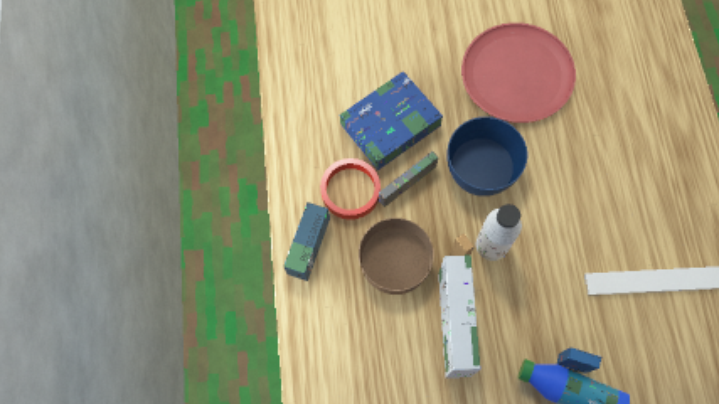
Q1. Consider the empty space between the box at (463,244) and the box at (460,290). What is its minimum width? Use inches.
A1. about 0.3 inches

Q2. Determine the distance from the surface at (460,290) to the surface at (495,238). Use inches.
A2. about 3.5 inches

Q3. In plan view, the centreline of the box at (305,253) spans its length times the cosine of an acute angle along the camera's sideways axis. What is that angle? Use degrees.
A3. about 72 degrees

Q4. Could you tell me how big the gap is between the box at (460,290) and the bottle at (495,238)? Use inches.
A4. about 1.5 inches

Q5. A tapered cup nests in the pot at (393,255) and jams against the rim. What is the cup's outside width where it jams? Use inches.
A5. about 4.2 inches

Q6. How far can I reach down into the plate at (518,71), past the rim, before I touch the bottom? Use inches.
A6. about 0.4 inches

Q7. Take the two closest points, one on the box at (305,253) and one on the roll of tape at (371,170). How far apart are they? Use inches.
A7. about 0.3 inches

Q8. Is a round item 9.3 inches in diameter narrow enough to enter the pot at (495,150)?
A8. nope

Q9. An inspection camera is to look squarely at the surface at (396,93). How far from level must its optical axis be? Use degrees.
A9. about 90 degrees

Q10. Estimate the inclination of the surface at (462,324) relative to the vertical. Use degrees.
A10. about 90 degrees

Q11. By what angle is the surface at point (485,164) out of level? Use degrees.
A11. about 0 degrees

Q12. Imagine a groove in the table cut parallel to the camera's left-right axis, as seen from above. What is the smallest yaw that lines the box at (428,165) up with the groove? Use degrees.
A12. about 39 degrees

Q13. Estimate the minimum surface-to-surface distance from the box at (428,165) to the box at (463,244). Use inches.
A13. about 4.7 inches

